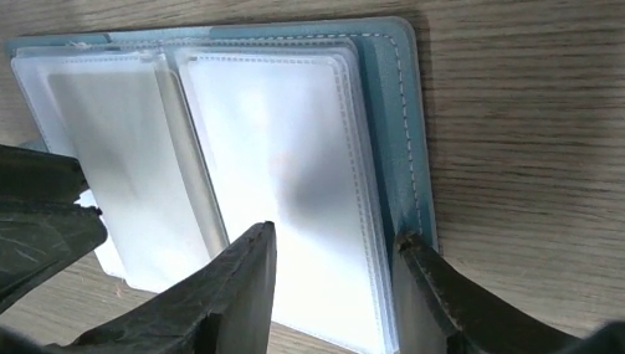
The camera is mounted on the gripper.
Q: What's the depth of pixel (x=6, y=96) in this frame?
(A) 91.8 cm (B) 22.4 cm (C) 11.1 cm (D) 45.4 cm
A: B
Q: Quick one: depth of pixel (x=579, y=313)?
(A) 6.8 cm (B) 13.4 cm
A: B
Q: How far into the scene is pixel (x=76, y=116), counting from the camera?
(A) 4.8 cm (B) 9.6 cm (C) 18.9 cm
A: C
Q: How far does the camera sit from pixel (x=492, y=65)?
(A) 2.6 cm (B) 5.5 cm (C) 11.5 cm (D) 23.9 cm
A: C
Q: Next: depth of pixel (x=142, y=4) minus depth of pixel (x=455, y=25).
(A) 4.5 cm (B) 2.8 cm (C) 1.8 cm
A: A
